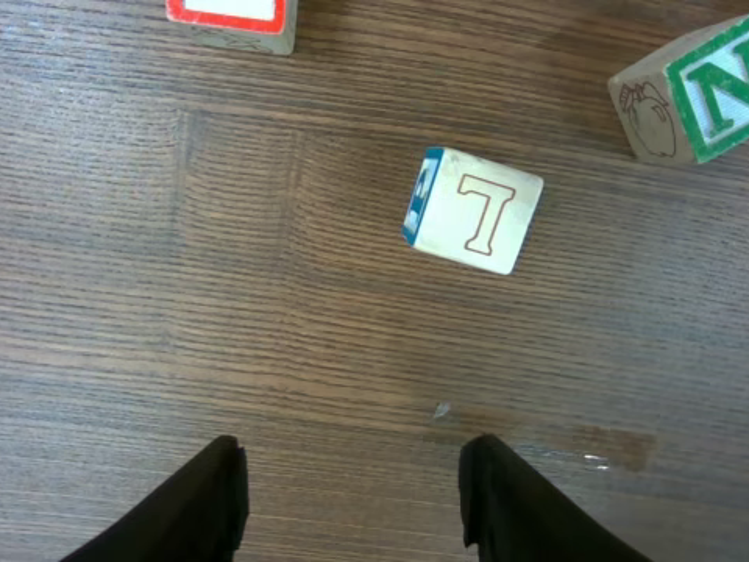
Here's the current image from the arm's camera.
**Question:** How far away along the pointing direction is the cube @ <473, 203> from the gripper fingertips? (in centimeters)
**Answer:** 6.7cm

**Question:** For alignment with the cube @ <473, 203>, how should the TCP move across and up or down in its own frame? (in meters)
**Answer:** Right: 0.032m, up: 0.029m

